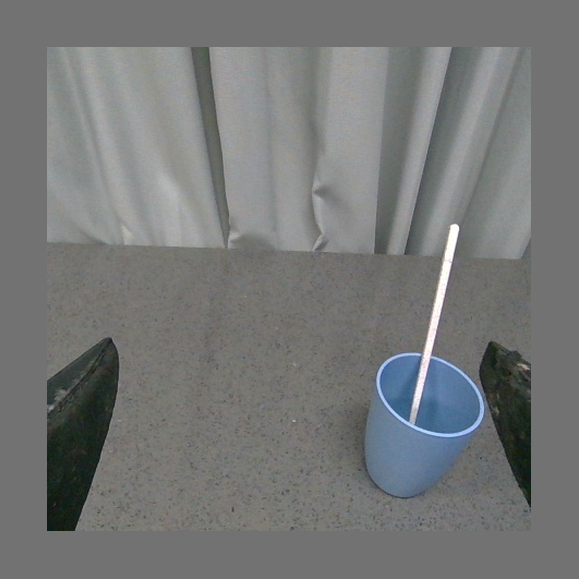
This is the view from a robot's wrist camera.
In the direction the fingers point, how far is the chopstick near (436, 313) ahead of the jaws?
18 centimeters
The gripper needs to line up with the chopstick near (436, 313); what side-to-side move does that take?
12 centimeters right
